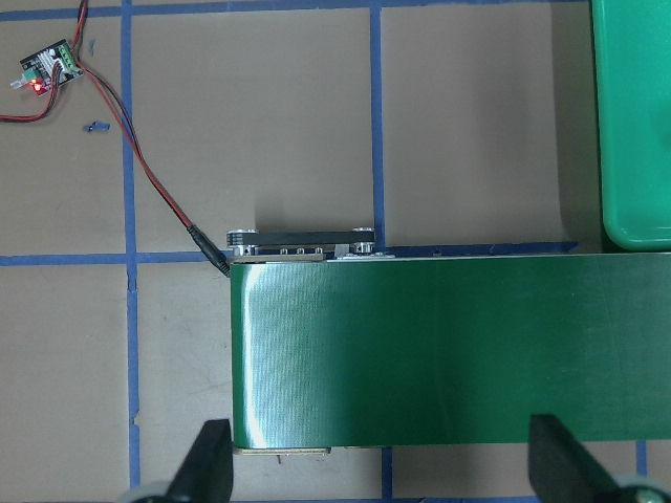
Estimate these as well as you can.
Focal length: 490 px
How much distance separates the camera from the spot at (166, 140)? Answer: 0.468 m
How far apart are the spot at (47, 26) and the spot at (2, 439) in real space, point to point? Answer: 0.403 m
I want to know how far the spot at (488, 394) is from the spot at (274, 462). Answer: 0.214 m
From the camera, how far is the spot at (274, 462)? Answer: 0.463 m
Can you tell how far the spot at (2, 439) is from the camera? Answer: 0.468 m
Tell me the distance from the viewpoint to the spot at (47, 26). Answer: 0.470 m
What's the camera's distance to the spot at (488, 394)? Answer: 0.388 m
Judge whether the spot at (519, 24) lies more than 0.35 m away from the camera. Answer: yes
